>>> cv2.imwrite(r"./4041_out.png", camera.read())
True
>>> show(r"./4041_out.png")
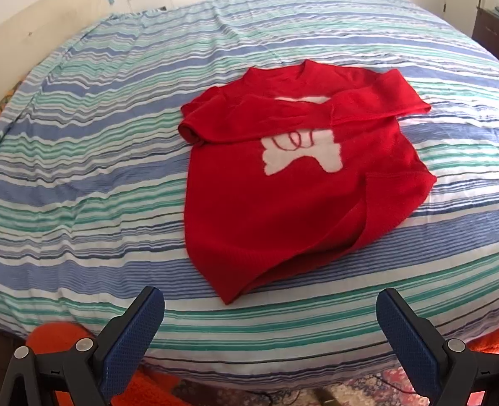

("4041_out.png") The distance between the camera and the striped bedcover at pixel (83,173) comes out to 472 mm.
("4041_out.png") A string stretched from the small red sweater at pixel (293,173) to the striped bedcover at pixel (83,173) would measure 438 mm.
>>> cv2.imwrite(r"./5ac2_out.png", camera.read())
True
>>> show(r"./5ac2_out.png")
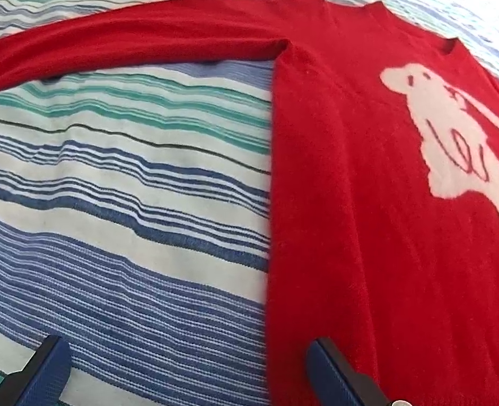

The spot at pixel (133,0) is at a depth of 296 mm.
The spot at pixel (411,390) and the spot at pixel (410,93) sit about 244 mm from each other.
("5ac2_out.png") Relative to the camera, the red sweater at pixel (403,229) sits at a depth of 168 mm.
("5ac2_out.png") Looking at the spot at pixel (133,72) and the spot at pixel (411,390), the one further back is the spot at pixel (133,72).
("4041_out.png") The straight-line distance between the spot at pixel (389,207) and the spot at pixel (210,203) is 230 mm.
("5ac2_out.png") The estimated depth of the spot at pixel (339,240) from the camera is 147 mm.
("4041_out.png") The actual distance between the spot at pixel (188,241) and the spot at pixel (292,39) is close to 655 mm.
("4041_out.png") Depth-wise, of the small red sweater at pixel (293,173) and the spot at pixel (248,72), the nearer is the small red sweater at pixel (293,173).
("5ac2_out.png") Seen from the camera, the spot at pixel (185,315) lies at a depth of 125 mm.
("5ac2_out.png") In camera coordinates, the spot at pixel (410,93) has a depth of 263 mm.
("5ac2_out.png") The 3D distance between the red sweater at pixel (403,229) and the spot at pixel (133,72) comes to 209 mm.
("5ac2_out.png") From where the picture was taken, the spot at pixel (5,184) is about 147 mm away.
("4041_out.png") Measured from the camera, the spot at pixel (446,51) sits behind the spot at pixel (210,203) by 176 mm.
